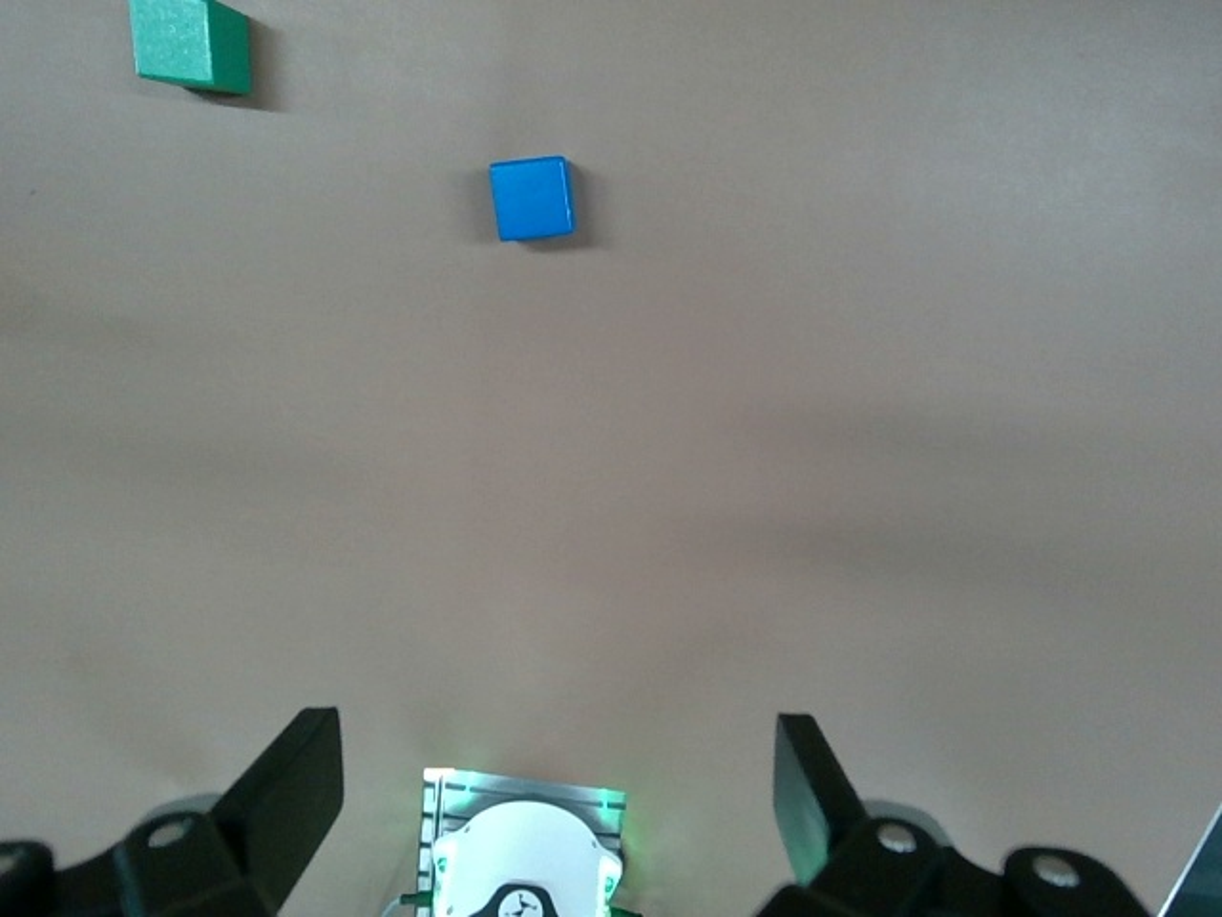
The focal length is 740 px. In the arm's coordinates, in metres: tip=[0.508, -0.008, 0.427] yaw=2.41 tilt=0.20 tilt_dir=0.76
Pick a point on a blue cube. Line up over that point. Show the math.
Blue cube: pixel (529, 199)
Where the gripper would land: (604, 364)
Gap right in the picture ≈ -0.047 m
Gap up in the picture ≈ 0.120 m
Picture right, in the arm's axes = (cos(yaw), sin(yaw)) = (cos(2.41), sin(2.41)) = (-0.744, 0.668)
Picture up, in the arm's axes = (-sin(yaw), cos(yaw)) = (-0.668, -0.744)
Move = gap right × picture right + gap up × picture up = -0.047 × (-0.744, 0.668) + 0.120 × (-0.668, -0.744) = (-0.045, -0.121) m
New position = tip + move = (0.508, -0.008) + (-0.045, -0.121) = (0.463, -0.129) m
Distance to move = √((-0.045)² + (-0.121)²) = 0.129 m
Lined up before moving (within 0.02 m)? 0.129 ≥ 0.02, so no
